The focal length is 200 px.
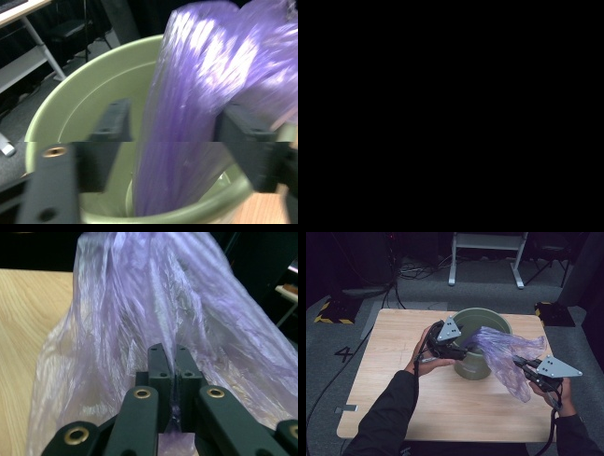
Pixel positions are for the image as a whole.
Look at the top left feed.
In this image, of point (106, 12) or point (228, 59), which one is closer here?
point (228, 59)

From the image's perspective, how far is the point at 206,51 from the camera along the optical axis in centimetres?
13.2

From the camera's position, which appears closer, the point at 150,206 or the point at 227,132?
the point at 227,132

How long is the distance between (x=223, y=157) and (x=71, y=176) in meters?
0.088

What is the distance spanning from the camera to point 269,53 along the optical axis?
0.115 m

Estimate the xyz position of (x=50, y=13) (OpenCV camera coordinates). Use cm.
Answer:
(-93.2, -93.4, 194.0)

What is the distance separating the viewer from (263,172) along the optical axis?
0.070m

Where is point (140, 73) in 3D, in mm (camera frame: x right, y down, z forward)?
(-12, -51, 268)

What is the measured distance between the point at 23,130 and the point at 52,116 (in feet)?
5.523

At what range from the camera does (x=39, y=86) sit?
6.762 ft

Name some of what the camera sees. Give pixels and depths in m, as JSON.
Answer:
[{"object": "purple bag", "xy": [220, 61], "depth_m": 0.125}]

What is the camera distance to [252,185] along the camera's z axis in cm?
7.5

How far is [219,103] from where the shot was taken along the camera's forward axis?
9.9cm

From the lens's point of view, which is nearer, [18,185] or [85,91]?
[18,185]

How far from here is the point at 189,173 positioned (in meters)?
0.124

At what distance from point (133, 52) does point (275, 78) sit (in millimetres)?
182

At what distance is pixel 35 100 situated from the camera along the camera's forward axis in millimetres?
1898
